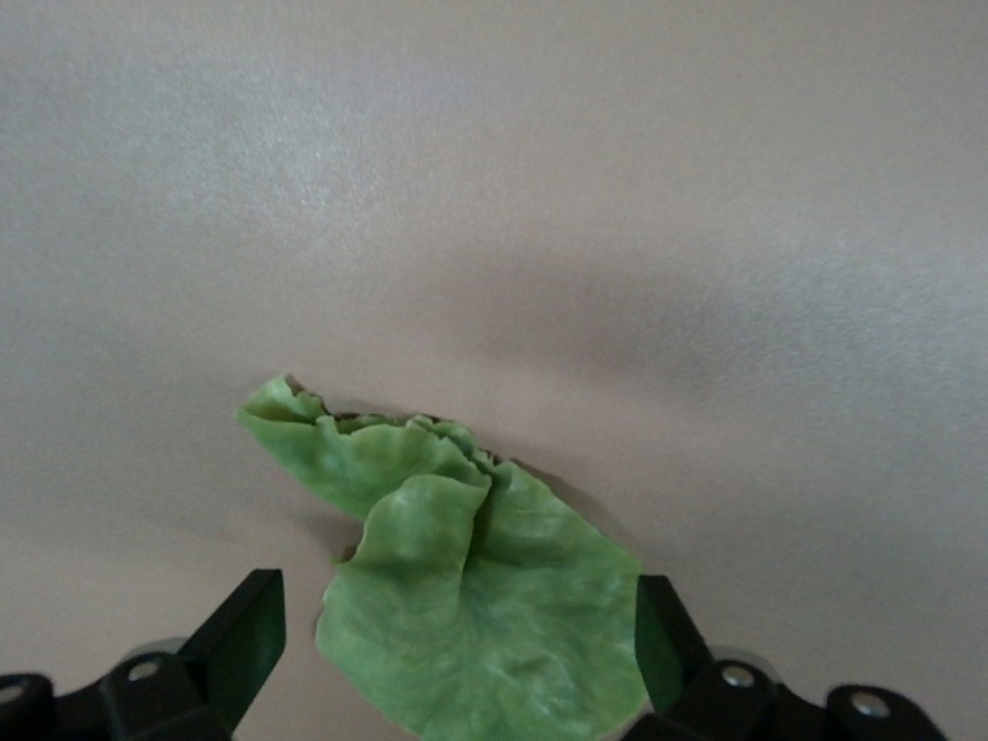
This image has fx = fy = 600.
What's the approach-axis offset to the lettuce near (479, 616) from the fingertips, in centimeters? 1.9 centimeters
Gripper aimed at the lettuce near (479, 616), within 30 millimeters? yep
